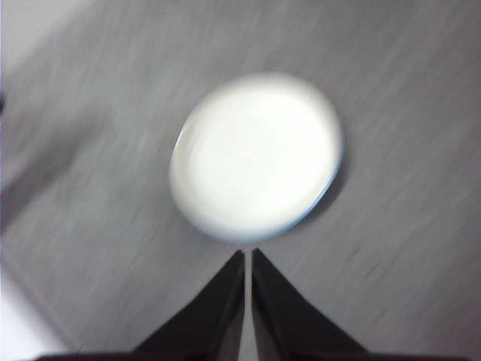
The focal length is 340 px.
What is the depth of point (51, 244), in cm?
45.6
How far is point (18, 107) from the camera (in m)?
0.629
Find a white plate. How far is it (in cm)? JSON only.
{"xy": [255, 154], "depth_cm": 45.0}
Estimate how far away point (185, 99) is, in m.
0.541
